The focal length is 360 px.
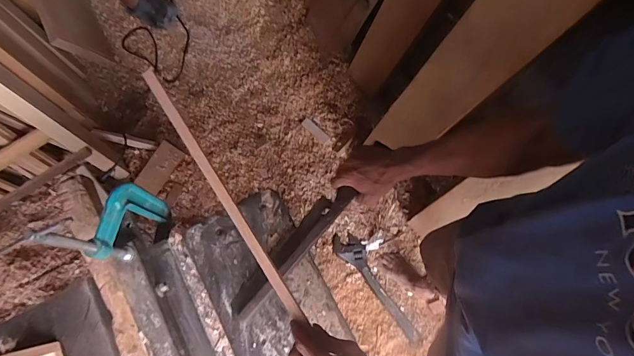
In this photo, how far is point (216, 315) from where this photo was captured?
62.4 centimetres

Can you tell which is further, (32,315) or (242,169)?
(242,169)

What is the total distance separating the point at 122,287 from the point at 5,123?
0.981 metres

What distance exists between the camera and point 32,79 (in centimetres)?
105.7

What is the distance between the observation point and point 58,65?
1.311 meters

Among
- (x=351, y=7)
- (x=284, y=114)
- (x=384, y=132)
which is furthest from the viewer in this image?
(x=284, y=114)

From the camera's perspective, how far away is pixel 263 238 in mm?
652

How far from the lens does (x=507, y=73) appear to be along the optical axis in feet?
2.353

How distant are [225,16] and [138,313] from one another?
4.421 feet

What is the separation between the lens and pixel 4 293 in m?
1.252

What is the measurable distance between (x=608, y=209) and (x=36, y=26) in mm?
1725

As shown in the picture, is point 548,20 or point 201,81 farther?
point 201,81

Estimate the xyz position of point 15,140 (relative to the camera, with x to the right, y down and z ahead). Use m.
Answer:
(-1.013, -0.126, 1.223)

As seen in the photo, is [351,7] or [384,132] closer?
[384,132]

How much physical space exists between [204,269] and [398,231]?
877 millimetres

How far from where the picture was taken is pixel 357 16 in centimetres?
134.8

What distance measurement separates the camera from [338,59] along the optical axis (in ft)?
4.861

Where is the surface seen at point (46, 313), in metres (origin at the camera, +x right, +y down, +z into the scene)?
(-0.458, 0.229, 0.616)

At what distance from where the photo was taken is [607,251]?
26.1cm

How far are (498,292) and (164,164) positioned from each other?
4.108 ft

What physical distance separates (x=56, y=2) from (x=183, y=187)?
90.6 cm

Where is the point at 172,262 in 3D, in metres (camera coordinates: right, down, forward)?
(-0.256, 0.150, 0.645)

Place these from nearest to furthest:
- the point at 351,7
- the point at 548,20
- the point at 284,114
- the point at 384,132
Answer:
1. the point at 548,20
2. the point at 384,132
3. the point at 351,7
4. the point at 284,114
